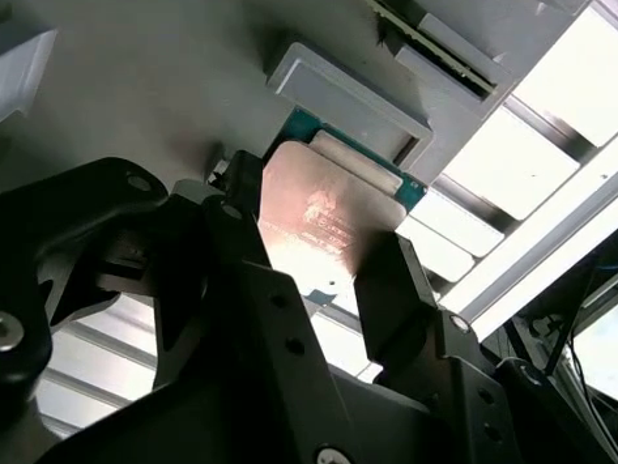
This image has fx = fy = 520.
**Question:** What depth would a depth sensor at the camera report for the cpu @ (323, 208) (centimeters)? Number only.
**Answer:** 14.5

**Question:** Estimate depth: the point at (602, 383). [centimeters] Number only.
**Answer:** 134.4

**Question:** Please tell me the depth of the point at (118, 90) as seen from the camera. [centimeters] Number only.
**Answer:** 18.0

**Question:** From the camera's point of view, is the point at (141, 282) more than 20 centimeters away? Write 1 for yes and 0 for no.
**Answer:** 0

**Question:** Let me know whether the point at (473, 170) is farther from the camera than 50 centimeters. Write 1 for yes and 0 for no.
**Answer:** 0

